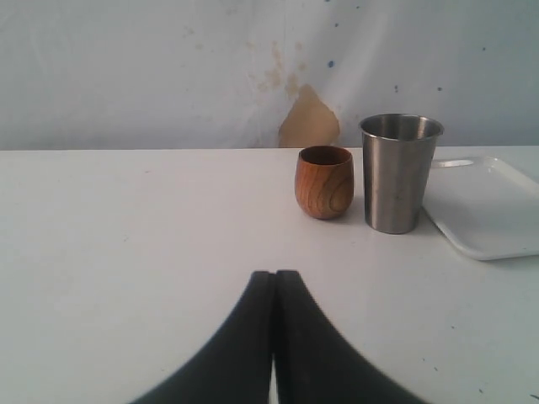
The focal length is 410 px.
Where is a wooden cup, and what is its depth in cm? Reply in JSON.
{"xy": [324, 181], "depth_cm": 47.3}
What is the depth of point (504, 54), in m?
0.68
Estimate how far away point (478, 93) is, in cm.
70.9
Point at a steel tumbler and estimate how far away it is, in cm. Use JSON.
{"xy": [400, 172], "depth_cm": 43.2}
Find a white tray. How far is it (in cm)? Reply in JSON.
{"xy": [488, 210], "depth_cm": 50.8}
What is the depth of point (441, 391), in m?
0.30
